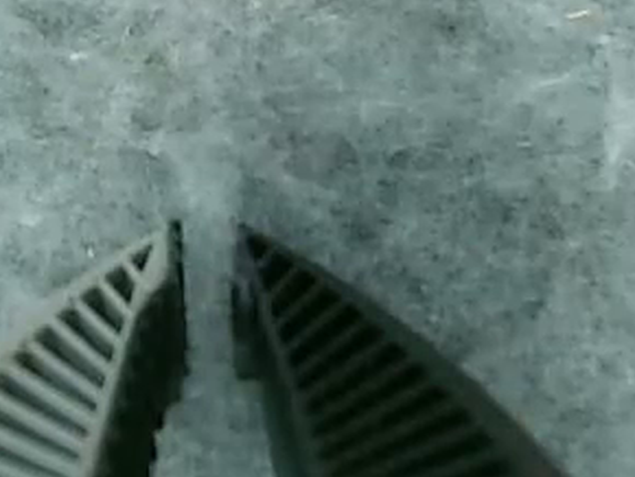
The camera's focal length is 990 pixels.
Input: Point (355, 224) — depth? Spell it out.
Output: six inches
Input: Point (333, 189) — depth? Spell it out.
Output: six inches
Input: Point (513, 152) — depth? Spell it out.
Output: six inches
Input: Point (31, 274) — depth? Spell it out.
Output: six inches
Input: Point (325, 471) — depth? Spell it out.
Output: four inches
Input: Point (97, 47) — depth? Spell it out.
Output: six inches
